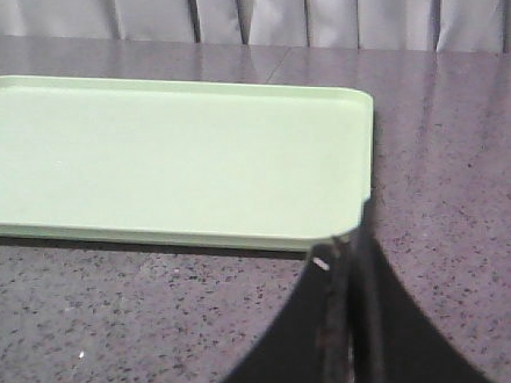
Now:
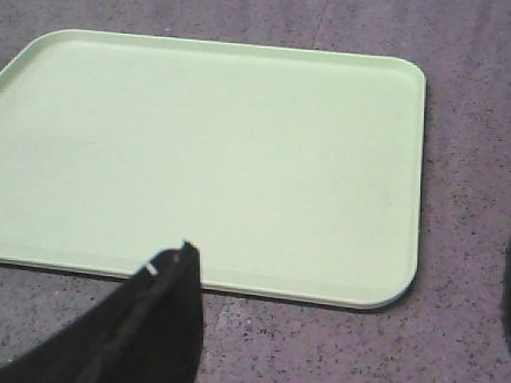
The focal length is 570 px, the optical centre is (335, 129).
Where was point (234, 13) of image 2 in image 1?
[183, 72]
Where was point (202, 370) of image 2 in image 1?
[114, 311]
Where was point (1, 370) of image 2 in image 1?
on the gripper
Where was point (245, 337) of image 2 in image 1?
[171, 283]
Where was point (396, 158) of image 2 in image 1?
[345, 151]
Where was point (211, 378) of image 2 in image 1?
[125, 318]
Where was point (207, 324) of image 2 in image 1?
[125, 274]
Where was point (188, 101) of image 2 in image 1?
[128, 116]
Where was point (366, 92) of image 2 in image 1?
[314, 111]
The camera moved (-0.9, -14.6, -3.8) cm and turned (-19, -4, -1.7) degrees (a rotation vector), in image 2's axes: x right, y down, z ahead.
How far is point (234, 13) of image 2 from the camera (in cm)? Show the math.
Match in image 1: (183, 72)
Lens distortion: small
Corrected for the turn = (183, 72) rotated by (19, 4, 1.7) degrees = (218, -135)
Parallax in y = -135 - 13 = -148 px
Pixels from centre = -135 - 129 = -264 px
Depth = (focal length * move down - pixels from centre * move ahead) / parallax = (570 * (-14.6) - (-264) * (-3.8)) / (-148) = (-8322 - 1003.2) / (-148) = -9325.2 / (-148) = 63.0 cm
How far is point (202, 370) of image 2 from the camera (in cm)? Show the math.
Match in image 1: (114, 311)
Lens distortion: small
Corrected for the turn = (114, 311) rotated by (19, 4, 1.7) degrees = (165, 109)
Parallax in y = 109 - 370 = -261 px
Pixels from centre = 109 - 129 = -20 px
Depth = (focal length * move down - pixels from centre * move ahead) / parallax = (570 * (-14.6) - (-20) * (-3.8)) / (-261) = (-8322 - 76) / (-261) = -8398 / (-261) = 32.2 cm
